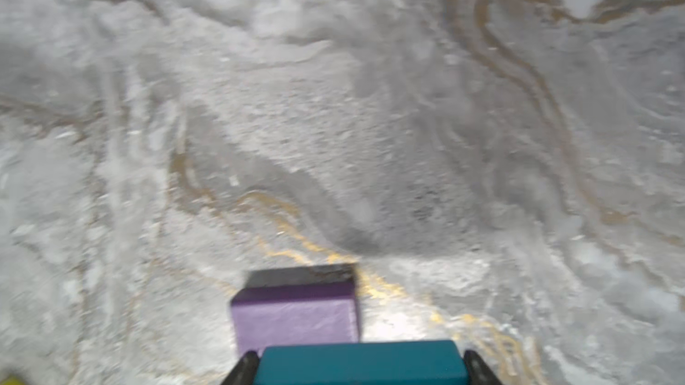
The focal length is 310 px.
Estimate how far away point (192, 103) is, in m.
0.152
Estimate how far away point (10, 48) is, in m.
0.156
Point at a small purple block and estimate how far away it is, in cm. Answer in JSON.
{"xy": [304, 313], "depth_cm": 14.5}
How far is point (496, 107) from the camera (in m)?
0.140
